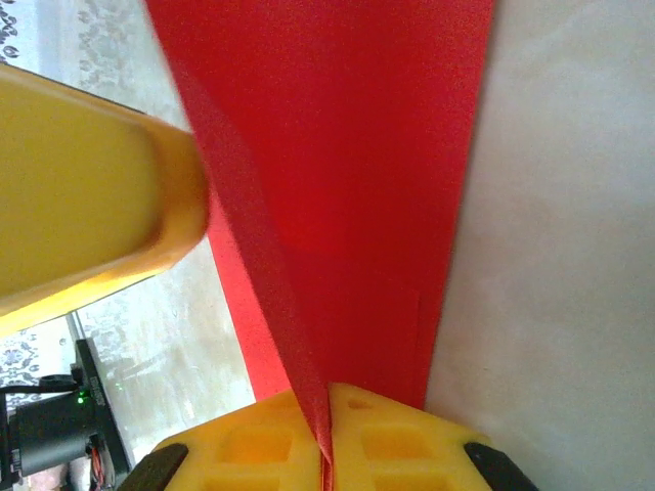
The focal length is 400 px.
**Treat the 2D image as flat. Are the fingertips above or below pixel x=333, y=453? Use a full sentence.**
In the 2D image, the fingertips are above pixel x=333, y=453.

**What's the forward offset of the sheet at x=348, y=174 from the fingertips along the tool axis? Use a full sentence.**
The axial distance from the jaws to the sheet at x=348, y=174 is 0.014 metres.

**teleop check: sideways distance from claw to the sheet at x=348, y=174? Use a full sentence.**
The side-to-side move that centers the gripper on the sheet at x=348, y=174 is 0.004 metres right.

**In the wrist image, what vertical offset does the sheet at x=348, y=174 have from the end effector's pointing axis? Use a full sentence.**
According to the wrist camera, the sheet at x=348, y=174 sits relative to the claw's center line at 0.050 metres up.

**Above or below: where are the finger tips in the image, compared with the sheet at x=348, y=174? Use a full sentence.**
The finger tips appear below the sheet at x=348, y=174 in the image.

